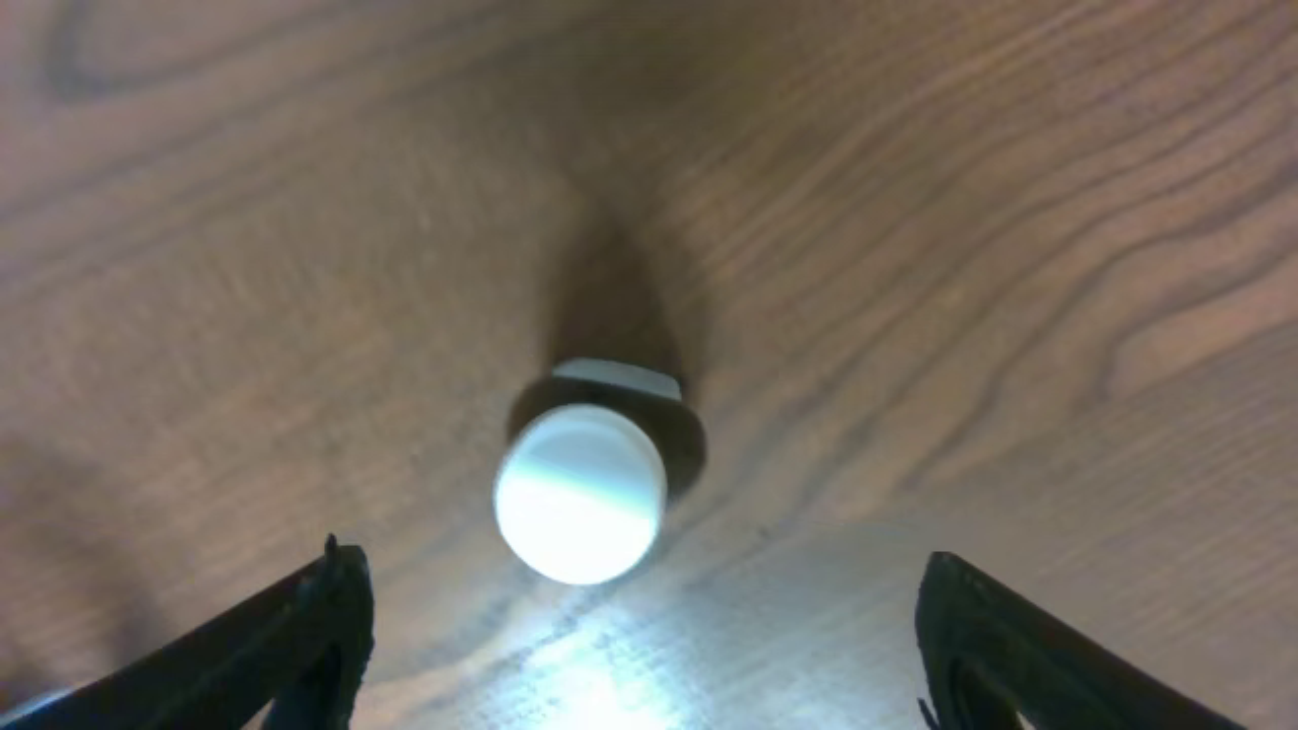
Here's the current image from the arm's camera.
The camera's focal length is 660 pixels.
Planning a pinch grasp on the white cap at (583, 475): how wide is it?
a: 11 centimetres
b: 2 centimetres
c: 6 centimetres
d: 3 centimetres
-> d
